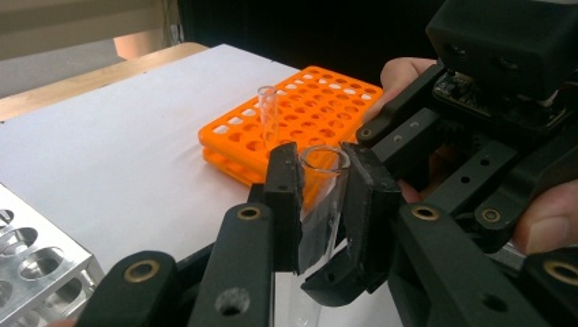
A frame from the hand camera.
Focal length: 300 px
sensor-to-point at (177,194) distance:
29 centimetres
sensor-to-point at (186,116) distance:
40 centimetres
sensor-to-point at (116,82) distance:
49 centimetres
